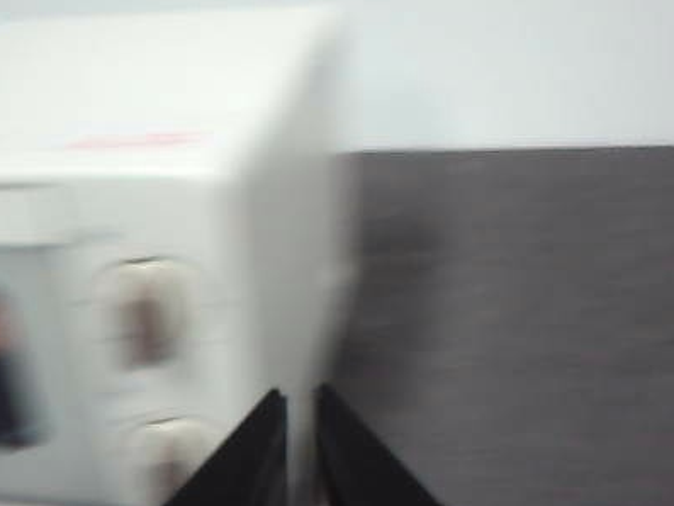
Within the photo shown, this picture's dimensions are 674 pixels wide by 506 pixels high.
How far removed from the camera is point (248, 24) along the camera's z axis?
397 mm

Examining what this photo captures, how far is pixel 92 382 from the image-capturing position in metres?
0.31

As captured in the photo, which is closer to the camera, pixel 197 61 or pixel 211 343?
pixel 211 343

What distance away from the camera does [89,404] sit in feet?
1.03

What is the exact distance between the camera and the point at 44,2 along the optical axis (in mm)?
720

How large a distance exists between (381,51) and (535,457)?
0.42 m

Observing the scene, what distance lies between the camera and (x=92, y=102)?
12.12 inches

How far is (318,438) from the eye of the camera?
10.4 cm

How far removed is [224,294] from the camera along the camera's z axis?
0.27 meters

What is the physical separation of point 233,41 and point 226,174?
14.7 cm

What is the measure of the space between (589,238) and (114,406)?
0.40 metres

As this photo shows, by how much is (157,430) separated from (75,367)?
0.04 metres

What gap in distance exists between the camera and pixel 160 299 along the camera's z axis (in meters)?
0.26

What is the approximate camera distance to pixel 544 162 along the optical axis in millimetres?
704

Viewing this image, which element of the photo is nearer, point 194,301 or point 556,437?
point 194,301

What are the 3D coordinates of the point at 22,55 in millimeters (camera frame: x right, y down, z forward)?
(-158, -100, 376)

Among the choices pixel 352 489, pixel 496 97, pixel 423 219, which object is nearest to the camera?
pixel 352 489

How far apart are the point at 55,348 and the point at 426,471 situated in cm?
20.2

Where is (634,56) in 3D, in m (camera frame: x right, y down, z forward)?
(0.256, -0.170, 0.673)

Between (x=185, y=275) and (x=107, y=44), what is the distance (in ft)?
0.57

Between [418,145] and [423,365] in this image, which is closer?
[423,365]

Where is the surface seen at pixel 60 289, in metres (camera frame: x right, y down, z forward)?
(-0.104, 0.014, 0.282)

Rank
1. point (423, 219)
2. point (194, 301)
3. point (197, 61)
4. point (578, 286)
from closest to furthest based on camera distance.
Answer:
1. point (194, 301)
2. point (197, 61)
3. point (578, 286)
4. point (423, 219)
